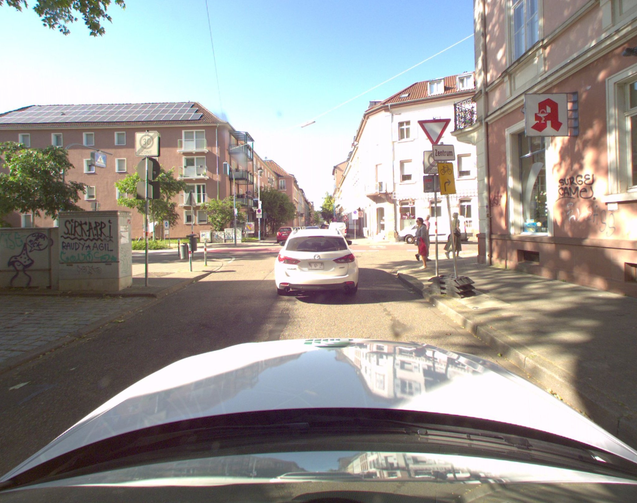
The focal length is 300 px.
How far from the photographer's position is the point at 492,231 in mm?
8766

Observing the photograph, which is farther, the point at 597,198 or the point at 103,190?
the point at 103,190

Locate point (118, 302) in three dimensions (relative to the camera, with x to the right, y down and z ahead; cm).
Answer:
(-420, 103, 662)

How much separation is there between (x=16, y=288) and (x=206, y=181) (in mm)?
25833

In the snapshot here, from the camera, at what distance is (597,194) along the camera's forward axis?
5.29 m

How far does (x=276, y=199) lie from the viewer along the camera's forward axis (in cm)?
4158

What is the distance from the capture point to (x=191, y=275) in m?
9.32

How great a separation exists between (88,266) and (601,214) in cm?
1069

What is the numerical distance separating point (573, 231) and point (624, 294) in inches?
60.1

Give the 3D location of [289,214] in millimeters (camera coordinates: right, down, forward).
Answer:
(-4046, -5250, 42321)

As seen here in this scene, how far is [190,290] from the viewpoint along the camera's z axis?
7679mm

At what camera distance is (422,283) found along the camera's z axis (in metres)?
7.26

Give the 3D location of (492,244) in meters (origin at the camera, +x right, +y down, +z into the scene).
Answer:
(5.08, -0.22, 8.73)

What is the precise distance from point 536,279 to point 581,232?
128cm

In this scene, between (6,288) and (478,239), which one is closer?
(6,288)

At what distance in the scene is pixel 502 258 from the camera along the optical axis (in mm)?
8261

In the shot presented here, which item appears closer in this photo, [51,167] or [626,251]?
[626,251]

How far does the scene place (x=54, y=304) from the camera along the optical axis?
21.2 feet

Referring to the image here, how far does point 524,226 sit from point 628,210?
117 inches

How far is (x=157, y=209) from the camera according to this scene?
23.6 meters

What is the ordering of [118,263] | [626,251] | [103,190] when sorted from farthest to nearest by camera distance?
[103,190] → [118,263] → [626,251]

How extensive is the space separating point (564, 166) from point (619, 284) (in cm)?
244

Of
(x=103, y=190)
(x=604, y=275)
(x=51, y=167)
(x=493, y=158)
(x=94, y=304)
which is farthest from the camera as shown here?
(x=103, y=190)
